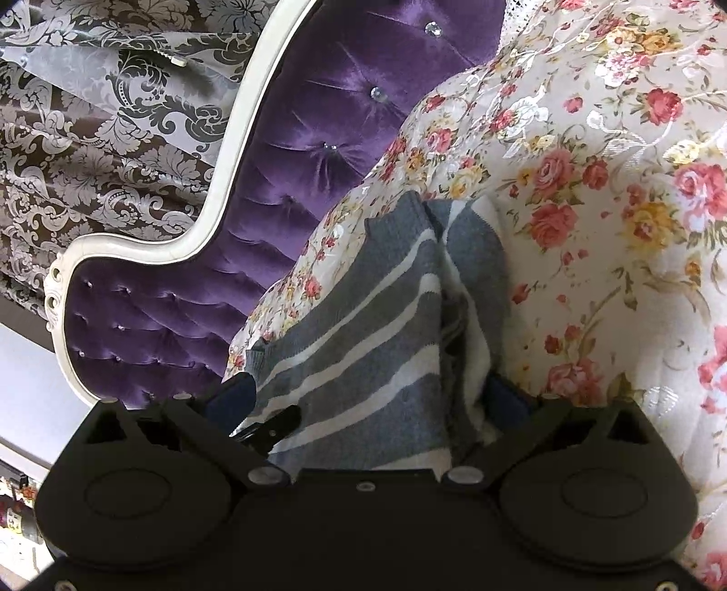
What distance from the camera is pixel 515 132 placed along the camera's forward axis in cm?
17.6

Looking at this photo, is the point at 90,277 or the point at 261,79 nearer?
the point at 261,79

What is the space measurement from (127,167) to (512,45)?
645 mm

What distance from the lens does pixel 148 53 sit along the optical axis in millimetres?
277

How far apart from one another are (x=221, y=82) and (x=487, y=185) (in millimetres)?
368

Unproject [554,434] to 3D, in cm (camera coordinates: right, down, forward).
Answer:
(4.6, 3.3, 7.0)

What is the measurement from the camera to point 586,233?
117 mm

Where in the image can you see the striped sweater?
(377, 346)

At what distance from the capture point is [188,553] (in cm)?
3.4

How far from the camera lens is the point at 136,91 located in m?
0.296

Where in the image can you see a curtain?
(100, 150)

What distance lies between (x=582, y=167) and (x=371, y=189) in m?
0.238

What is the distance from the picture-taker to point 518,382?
0.408 feet

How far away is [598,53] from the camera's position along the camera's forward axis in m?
0.124

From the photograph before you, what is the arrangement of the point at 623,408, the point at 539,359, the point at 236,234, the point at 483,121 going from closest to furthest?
1. the point at 623,408
2. the point at 539,359
3. the point at 483,121
4. the point at 236,234

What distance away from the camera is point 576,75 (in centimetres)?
13.8

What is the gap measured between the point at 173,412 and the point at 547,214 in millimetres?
164

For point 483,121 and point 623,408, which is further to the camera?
point 483,121

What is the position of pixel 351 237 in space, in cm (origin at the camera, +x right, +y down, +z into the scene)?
(-1.5, -6.0, 32.3)
